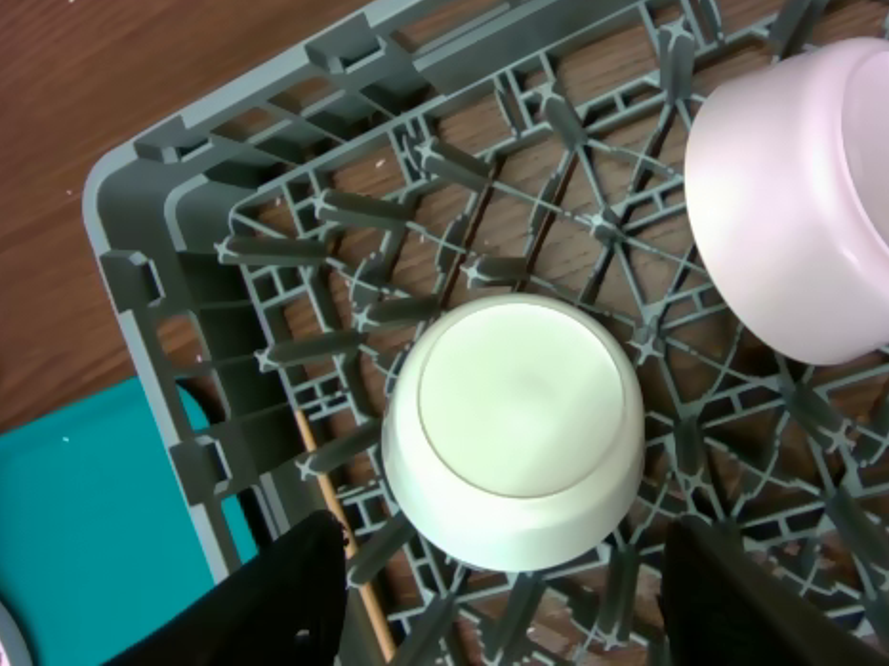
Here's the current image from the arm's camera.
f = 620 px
Prompt: If the robot kept only the left half of the image, would the white cup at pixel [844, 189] still be visible? Format: JSON
Response: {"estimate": "no"}

Prompt: Sorting detections by x ascending, would the white cup come after or before an object sitting exactly at the image centre? Format: JSON
Response: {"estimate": "after"}

